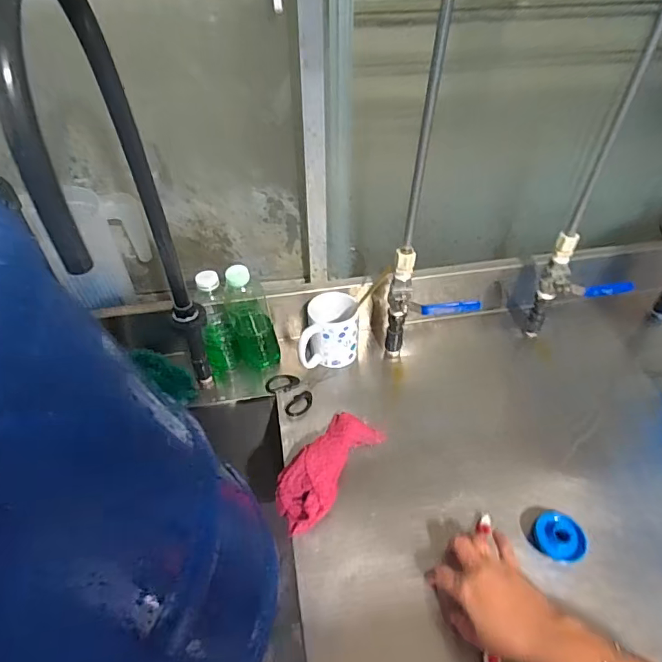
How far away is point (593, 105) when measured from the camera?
0.814 metres

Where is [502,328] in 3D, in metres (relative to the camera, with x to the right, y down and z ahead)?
(0.307, -0.005, 0.849)

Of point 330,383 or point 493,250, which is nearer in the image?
point 330,383

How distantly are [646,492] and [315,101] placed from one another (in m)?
0.691

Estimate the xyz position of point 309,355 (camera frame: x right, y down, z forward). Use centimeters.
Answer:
(-3.5, 4.0, 77.1)

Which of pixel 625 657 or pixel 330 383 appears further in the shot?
pixel 330 383

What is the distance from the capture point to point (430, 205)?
0.843 metres

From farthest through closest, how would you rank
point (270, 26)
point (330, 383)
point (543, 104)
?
point (543, 104) > point (330, 383) > point (270, 26)

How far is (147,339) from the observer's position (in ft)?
2.851

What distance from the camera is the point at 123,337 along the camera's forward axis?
823mm

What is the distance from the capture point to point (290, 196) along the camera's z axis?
0.795 meters

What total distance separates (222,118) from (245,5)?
14.3 centimetres

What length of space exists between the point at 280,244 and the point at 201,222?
0.141 m

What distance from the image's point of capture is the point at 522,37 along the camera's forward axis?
0.837m

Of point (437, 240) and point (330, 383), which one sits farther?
point (437, 240)

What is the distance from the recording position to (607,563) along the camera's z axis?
1.889 ft

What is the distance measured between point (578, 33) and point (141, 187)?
0.781m

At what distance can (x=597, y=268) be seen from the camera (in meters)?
0.829

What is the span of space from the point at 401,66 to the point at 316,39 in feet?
0.509

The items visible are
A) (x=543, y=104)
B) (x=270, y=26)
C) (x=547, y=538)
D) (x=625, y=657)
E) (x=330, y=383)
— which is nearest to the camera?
(x=625, y=657)

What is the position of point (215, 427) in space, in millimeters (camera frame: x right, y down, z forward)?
(-178, 148, 732)

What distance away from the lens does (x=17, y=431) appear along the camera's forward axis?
0.887 ft

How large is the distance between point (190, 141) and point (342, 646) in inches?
27.04
